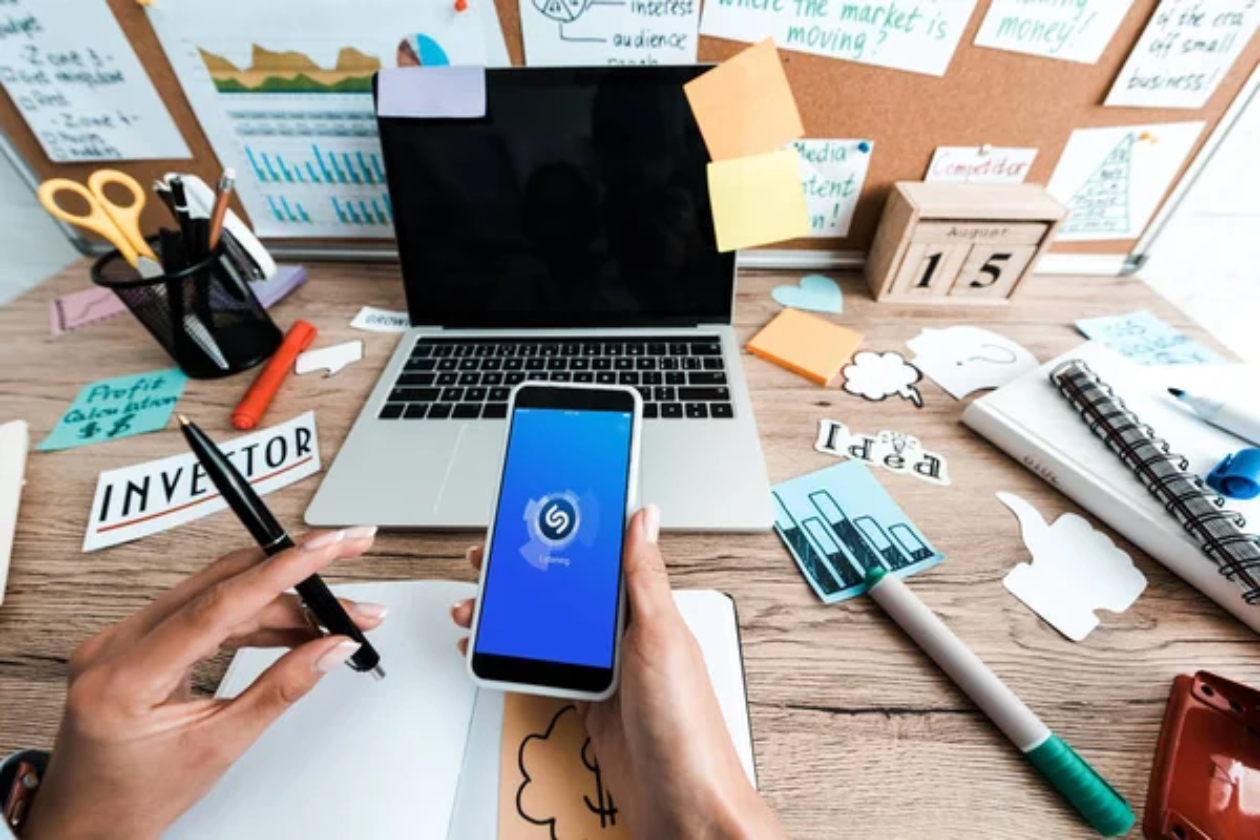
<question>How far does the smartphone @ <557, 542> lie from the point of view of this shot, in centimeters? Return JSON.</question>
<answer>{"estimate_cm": 29.7}</answer>
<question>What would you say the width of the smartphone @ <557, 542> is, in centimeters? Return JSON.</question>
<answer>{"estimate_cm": 6.3}</answer>
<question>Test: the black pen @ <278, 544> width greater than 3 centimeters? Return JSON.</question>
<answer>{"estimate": false}</answer>
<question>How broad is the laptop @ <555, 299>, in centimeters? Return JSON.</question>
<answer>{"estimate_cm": 31.9}</answer>
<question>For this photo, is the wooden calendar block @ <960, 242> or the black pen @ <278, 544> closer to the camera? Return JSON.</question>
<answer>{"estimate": "black pen"}</answer>
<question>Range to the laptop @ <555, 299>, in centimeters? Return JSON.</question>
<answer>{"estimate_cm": 44.6}</answer>
